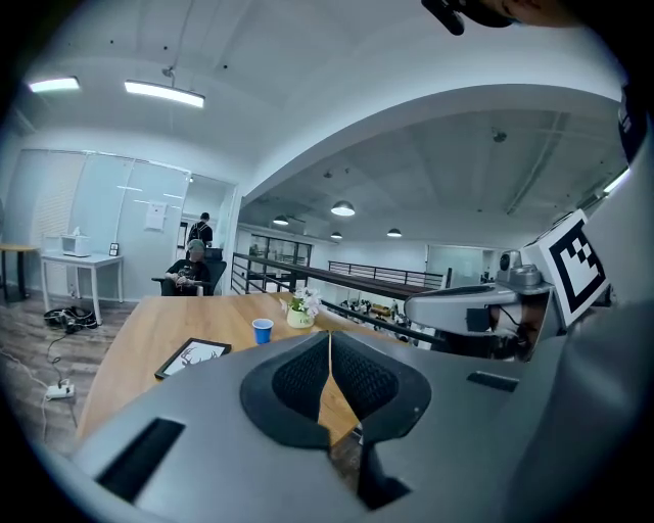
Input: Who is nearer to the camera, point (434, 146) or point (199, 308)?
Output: point (199, 308)
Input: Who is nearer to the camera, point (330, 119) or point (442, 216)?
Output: point (330, 119)
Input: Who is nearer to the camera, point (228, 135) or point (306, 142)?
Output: point (306, 142)
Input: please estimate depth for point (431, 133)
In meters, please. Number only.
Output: 2.05
